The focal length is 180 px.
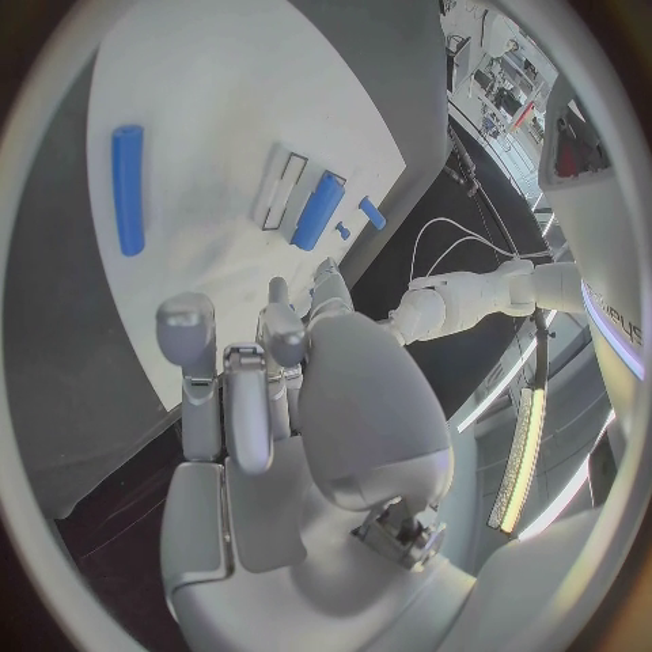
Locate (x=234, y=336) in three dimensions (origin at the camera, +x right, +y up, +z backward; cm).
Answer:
(-13.0, -1.4, -26.1)

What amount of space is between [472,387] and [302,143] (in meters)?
1.322

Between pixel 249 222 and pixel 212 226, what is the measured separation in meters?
0.033

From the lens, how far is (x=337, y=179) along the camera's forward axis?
14.4 centimetres

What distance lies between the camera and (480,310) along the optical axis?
0.319 metres

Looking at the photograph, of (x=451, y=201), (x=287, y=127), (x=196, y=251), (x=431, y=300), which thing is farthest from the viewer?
(x=451, y=201)

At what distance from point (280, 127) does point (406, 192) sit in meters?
0.424

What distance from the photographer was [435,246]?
23.59 inches

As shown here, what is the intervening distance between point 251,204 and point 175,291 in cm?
8.4

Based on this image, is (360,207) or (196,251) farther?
(360,207)

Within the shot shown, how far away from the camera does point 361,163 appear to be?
178 mm

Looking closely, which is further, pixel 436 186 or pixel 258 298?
pixel 436 186

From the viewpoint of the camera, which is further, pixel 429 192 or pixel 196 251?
pixel 429 192

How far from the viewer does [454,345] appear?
35.13 inches

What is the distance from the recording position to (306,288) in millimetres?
359

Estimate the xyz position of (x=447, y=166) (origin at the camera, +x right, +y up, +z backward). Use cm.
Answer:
(48.5, 48.1, -48.8)

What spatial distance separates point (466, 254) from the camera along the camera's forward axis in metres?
0.560

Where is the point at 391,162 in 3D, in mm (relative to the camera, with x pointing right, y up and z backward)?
(110, 198, -223)

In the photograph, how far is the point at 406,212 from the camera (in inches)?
22.37

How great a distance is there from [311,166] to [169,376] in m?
0.248

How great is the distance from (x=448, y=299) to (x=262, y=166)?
39.5cm

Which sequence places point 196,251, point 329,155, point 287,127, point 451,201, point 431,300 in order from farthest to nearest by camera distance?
point 451,201, point 431,300, point 329,155, point 196,251, point 287,127

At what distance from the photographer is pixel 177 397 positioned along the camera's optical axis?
0.773ft
